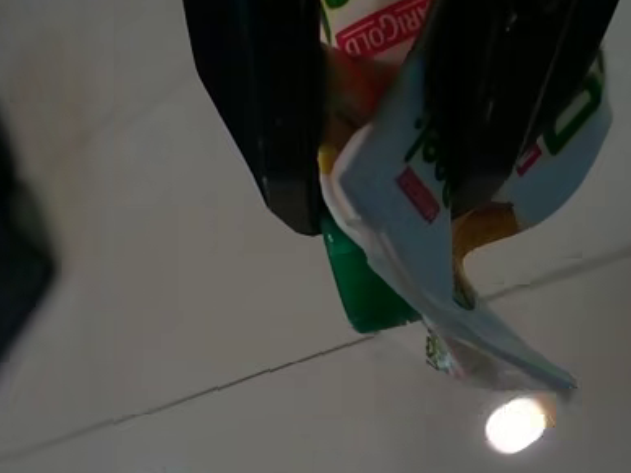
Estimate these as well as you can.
(1) Depth to the surface at column 392, row 121, please. I need it in centimetres. Just the number.
Solution: 8.1
(2) Depth to the surface at column 589, row 56, please. I need it in centimetres. Just the number.
Solution: 7.2
(3) Depth to the surface at column 259, row 163, please. I need it in centimetres. Just the number.
Solution: 7.8
(4) Depth to the surface at column 532, row 132, please. I need it in centimetres. Just the number.
Solution: 7.8
(5) Depth to the surface at column 382, row 195, please. I need it in centimetres. Just the number.
Solution: 7.9
